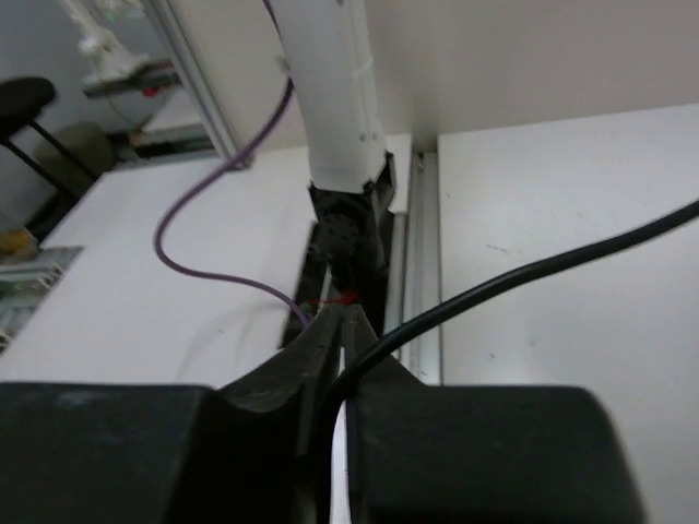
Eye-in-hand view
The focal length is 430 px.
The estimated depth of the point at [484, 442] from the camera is 3.1 cm.
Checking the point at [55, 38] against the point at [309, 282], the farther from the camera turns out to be the point at [55, 38].
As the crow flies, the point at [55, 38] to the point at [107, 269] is 238.7 cm.
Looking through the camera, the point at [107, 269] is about 61.7 cm away.
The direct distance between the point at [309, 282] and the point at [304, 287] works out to 1.0 cm.
